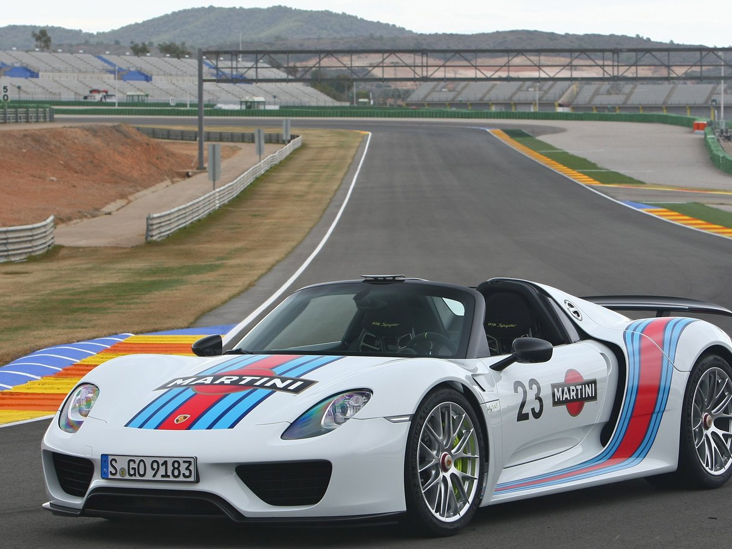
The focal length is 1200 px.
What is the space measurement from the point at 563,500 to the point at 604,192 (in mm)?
44075

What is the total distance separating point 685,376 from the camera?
7335 millimetres

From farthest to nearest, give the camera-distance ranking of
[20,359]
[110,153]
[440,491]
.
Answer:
[110,153]
[20,359]
[440,491]

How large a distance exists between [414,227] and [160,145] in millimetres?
42061

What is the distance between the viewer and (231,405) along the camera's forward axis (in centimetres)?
575

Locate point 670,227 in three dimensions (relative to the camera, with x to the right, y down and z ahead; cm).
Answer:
(884, -136, 3461)

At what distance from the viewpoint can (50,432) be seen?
6.14 meters

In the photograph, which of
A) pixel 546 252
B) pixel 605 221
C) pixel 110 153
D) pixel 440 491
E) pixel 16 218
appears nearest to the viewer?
pixel 440 491

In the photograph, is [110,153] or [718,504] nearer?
[718,504]

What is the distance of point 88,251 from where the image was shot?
108ft

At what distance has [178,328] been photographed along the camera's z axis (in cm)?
1618

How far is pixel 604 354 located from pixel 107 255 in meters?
25.5

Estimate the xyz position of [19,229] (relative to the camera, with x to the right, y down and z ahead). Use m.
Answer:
(-8.69, -1.14, 30.11)

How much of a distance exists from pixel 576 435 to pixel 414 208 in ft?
119

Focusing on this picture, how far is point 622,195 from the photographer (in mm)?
48187

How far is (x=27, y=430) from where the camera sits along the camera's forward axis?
908 cm

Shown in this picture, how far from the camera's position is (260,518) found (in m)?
5.44

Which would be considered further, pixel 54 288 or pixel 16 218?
pixel 16 218

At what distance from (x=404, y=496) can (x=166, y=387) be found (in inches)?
56.9

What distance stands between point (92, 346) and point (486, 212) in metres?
27.6

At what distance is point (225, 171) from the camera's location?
6475 centimetres

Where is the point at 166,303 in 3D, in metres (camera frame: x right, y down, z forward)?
(-3.24, 0.48, 19.51)

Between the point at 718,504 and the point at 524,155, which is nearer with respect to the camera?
the point at 718,504
